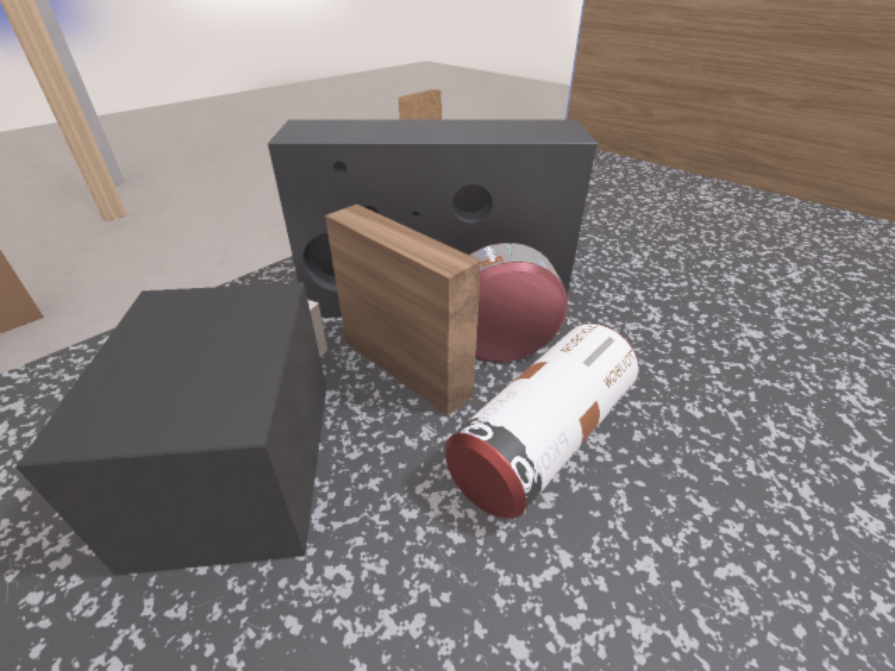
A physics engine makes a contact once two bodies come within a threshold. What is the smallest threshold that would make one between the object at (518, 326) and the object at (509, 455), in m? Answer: ~0.010 m
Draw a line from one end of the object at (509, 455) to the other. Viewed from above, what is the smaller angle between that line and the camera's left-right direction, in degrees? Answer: ~48°
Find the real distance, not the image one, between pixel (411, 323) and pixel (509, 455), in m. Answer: ~0.106 m
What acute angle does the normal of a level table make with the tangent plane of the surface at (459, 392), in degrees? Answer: ~0°
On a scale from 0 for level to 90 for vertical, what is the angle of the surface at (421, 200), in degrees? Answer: ~90°
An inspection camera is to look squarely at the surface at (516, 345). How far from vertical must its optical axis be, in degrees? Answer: ~90°
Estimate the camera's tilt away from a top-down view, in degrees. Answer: ~52°
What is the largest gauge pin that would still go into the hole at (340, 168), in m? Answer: ~0.009 m
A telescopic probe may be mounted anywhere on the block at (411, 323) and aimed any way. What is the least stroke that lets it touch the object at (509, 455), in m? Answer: ~0.030 m
